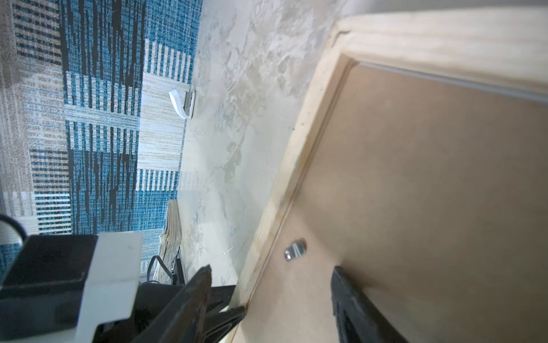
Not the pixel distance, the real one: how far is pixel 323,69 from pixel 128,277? It's about 5.4 in.
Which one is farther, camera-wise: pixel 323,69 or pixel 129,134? Pixel 129,134, it's more distant.
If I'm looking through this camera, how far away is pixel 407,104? About 3.0 in.
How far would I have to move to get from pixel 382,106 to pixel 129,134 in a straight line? ~24.4 in
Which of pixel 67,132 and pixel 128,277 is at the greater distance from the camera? My answer is pixel 67,132.
